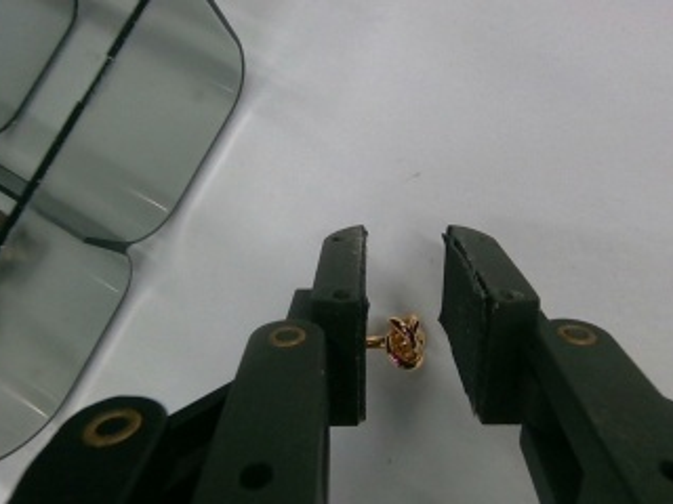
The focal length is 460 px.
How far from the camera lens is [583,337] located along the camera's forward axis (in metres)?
0.065

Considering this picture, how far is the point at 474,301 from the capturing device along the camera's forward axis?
73 mm

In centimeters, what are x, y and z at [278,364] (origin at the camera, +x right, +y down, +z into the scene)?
(-0.8, 1.5, 6.2)

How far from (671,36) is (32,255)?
0.608 ft

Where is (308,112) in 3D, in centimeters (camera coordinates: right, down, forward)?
(-0.8, -3.9, 12.9)

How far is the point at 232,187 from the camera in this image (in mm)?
131

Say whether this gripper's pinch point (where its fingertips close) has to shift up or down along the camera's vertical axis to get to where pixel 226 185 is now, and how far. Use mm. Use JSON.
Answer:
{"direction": "up", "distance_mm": 25}

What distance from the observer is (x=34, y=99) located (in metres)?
0.145

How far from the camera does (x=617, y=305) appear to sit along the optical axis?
10.5cm

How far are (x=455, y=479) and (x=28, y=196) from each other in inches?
5.46

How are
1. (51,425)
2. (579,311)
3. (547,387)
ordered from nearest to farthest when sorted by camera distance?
(547,387) → (579,311) → (51,425)

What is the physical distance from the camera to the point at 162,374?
12.7 centimetres

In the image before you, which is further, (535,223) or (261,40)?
(261,40)

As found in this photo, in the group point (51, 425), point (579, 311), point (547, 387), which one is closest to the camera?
point (547, 387)

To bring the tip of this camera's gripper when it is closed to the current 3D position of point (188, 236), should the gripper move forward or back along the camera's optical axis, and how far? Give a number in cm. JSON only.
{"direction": "forward", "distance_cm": 2.0}

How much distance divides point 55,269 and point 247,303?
5.7 centimetres

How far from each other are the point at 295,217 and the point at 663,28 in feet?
0.359

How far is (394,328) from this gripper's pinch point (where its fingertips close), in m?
0.014

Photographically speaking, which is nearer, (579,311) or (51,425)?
(579,311)

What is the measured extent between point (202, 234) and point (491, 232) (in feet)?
0.256

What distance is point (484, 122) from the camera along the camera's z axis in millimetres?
118

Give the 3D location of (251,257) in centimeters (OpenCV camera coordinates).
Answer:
(-2.3, 0.1, 12.7)

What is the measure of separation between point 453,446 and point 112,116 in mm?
131

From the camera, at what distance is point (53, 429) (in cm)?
13.2

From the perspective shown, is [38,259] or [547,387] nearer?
[547,387]

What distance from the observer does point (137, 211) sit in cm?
13.4

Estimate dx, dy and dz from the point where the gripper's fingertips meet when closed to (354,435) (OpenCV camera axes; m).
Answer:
(-0.015, 0.040, 0.003)
